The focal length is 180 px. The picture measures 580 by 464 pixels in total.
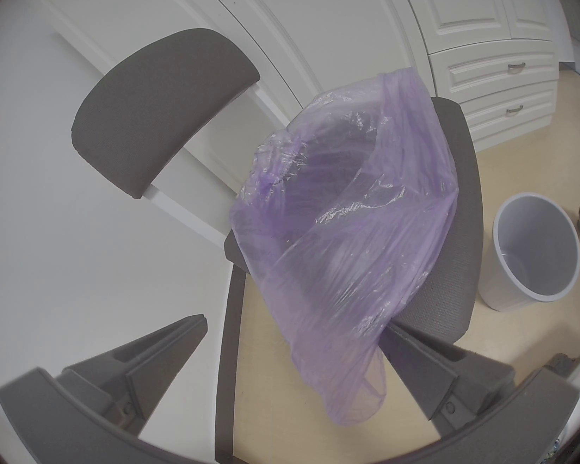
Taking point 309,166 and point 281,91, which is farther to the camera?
point 281,91

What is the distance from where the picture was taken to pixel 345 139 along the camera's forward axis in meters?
0.250

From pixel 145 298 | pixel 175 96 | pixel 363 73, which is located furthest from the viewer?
pixel 145 298

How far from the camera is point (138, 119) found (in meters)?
0.204

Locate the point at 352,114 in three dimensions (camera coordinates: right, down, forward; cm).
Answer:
(9.6, -17.7, 23.9)

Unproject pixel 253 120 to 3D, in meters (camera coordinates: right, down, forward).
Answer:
(-0.107, -0.330, 0.483)

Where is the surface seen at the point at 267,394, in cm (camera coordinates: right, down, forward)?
(-8.0, 59.1, 52.8)

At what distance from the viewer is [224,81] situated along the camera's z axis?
0.288 m

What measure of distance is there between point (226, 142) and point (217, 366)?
0.822 m

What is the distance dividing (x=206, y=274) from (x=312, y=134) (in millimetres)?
684

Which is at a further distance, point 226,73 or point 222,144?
point 222,144

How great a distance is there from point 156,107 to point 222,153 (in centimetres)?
36.1

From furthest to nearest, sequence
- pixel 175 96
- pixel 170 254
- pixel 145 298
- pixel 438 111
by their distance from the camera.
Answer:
pixel 170 254
pixel 145 298
pixel 175 96
pixel 438 111

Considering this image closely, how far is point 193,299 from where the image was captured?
63.0 cm

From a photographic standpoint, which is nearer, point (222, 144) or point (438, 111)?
point (438, 111)

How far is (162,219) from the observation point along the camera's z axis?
61.9 cm

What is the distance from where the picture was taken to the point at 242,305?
2.688ft

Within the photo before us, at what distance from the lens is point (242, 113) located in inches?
18.20

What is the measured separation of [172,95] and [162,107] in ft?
0.098

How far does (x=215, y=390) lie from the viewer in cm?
52.5

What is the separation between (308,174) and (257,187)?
80 mm

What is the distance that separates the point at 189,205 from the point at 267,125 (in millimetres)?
499

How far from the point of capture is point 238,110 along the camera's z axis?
1.490 ft
